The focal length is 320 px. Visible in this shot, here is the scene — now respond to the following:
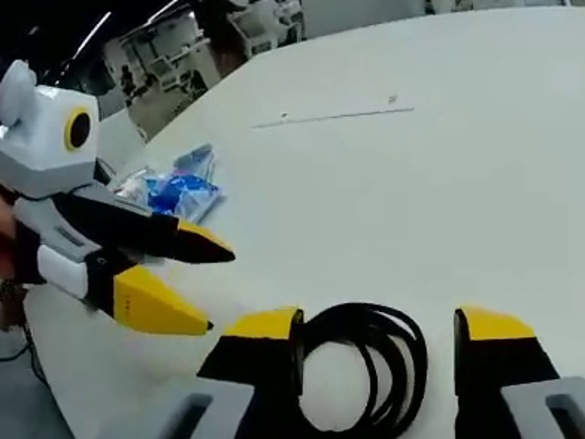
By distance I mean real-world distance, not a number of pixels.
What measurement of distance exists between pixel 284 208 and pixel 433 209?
0.531ft

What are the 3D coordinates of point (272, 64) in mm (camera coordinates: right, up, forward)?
(-81, 471, 900)

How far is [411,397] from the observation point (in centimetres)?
16.1

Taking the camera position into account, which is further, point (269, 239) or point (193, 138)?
point (193, 138)

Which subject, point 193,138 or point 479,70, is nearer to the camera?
point 479,70

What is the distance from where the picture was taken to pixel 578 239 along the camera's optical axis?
0.163 meters

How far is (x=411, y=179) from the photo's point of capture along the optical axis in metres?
0.293

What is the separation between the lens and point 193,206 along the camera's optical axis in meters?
0.390

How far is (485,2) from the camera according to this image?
184.8cm

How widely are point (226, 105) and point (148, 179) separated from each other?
1.222 feet

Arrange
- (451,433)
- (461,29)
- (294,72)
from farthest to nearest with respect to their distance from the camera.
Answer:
(294,72) → (461,29) → (451,433)

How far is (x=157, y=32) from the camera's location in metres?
4.767

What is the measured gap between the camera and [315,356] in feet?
0.703

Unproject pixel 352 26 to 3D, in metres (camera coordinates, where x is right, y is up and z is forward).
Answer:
(0.191, 0.701, 0.980)

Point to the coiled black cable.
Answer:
(361, 377)

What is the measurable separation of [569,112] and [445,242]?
0.239 meters

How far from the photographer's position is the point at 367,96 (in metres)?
0.465

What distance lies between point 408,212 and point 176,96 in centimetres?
512.5
